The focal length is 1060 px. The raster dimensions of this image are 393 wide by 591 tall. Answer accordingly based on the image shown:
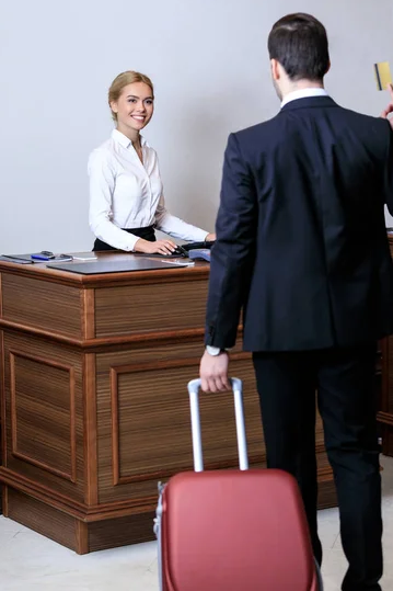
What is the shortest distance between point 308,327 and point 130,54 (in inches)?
128

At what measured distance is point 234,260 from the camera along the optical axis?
257 centimetres

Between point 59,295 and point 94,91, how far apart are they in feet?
6.28

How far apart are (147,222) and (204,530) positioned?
2.60m

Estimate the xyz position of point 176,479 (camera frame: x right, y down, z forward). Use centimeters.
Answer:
(-4, 41, 232)

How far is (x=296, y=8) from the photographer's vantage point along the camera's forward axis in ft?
19.6

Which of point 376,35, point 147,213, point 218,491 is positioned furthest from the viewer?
point 376,35

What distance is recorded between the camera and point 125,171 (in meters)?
4.58

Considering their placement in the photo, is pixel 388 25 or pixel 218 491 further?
pixel 388 25

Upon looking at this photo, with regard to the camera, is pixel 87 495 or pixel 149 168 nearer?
pixel 87 495

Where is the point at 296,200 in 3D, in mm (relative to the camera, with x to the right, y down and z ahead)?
(238, -227, 2523)

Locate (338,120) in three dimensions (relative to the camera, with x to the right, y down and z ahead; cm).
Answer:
(34, -42, 256)

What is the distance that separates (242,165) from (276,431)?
2.24 ft

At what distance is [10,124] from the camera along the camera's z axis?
510cm

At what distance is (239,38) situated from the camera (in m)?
5.82

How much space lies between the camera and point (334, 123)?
8.37ft

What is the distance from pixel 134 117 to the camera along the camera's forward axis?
4.55 metres

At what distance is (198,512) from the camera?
2279 millimetres

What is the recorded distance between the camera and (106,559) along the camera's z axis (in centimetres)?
364

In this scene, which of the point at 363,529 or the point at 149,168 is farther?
the point at 149,168

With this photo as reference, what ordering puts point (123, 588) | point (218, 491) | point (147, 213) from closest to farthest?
1. point (218, 491)
2. point (123, 588)
3. point (147, 213)

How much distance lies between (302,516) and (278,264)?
609 millimetres

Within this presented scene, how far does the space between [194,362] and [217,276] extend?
1238 millimetres
